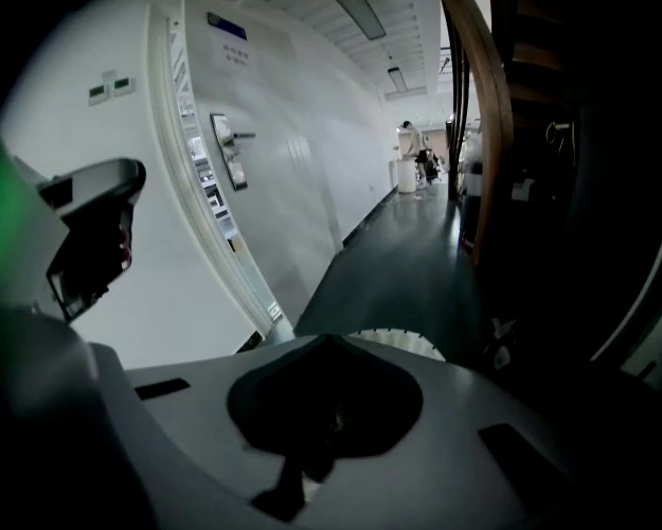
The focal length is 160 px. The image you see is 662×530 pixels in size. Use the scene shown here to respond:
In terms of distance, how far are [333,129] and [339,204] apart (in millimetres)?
746

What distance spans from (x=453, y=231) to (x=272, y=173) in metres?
1.77

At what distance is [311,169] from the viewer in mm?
1071

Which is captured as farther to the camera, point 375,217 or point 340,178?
point 375,217

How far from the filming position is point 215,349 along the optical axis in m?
0.70

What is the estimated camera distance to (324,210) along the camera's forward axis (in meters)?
1.28

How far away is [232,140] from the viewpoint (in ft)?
1.58

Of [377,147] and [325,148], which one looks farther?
[377,147]

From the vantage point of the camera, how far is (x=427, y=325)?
28.98 inches

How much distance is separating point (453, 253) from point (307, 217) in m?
1.22

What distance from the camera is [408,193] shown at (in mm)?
3121

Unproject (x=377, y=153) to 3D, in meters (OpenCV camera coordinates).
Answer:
(0.812, -1.937, 2.371)

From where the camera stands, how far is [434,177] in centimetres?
342.9

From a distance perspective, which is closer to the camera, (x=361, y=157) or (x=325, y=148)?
(x=325, y=148)

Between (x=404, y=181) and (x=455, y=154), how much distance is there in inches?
57.91

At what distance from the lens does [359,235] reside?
6.086 feet

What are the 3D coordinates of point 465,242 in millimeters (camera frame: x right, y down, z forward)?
(1176, -192, 1149)

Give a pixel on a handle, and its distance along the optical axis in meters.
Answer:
(232, 143), 0.488 meters
